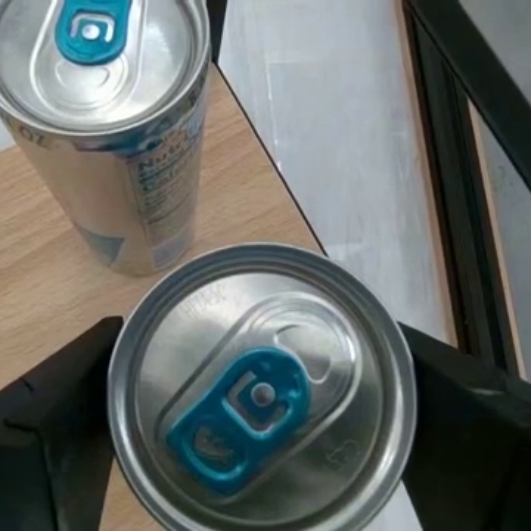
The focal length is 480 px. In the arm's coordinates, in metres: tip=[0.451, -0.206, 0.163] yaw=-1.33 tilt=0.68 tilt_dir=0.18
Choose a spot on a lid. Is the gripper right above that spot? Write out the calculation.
Lid: at (86, 61)
Going straight down, the gripper lands at: (244, 345)
Gap right in the image ≈ -0.036 m
Gap up in the image ≈ 0.057 m
Image right, in the arm's axes = (cos(yaw), sin(yaw)) = (cos(-1.33), sin(-1.33)) = (0.238, -0.971)
Image up, in the arm's axes = (-sin(yaw), cos(yaw)) = (0.971, 0.238)
Move = gap right * image right + gap up * image up = -0.036 * (0.238, -0.971) + 0.057 * (0.971, 0.238) = (0.047, 0.049) m
Goal = tip + move = (0.451, -0.206) + (0.047, 0.049) = (0.498, -0.157) m
Distance to move = sqrt(0.047^2 + 0.049^2) = 0.068 m
Lined up (within 0.02 m)? 0.068 >= 0.02, so no
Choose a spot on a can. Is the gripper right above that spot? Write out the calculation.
Can: at (263, 378)
Going straight down, the gripper lands at: (244, 345)
Gap right in the image ≈ -0.001 m
Gap up in the image ≈ -0.009 m
Image right, in the arm's axes = (cos(yaw), sin(yaw)) = (cos(-1.33), sin(-1.33)) = (0.238, -0.971)
Image up, in the arm's axes = (-sin(yaw), cos(yaw)) = (0.971, 0.238)
Move = gap right * image right + gap up * image up = -0.001 * (0.238, -0.971) + (-0.009) * (0.971, 0.238) = (-0.009, -0.001) m
Goal = tip + move = (0.451, -0.206) + (-0.009, -0.001) = (0.442, -0.207) m
Distance to move = sqrt((-0.009)^2 + (-0.001)^2) = 0.009 m
Lined up (within 0.02 m)? 0.009 < 0.02, so yes
